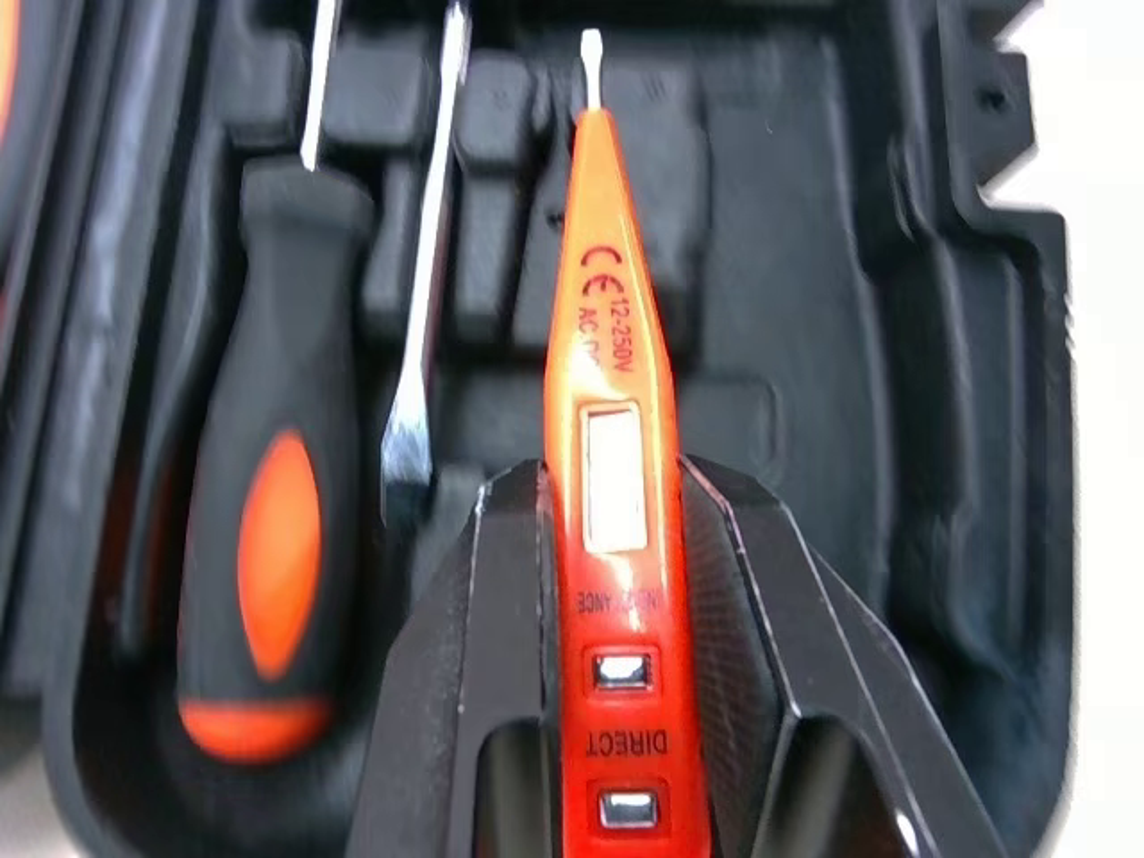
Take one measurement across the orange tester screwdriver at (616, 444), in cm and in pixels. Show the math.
Real size: about 1.7 cm
Edges: (545, 448), (675, 442)
Size in pixels = sqrt((675 - 545)^2 + (448 - 442)^2) = 130 px
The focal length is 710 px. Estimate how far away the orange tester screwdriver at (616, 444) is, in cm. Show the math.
Depth = focal length * real size / size in pixels = 710 * 1.7 / 130 = 9.3 cm
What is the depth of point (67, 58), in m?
0.116
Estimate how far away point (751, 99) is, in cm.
13.8
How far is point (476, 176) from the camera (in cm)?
12.9
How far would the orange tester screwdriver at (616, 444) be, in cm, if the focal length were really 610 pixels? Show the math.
Depth = focal length * real size / size in pixels = 610 * 1.7 / 130 = 8.0 cm
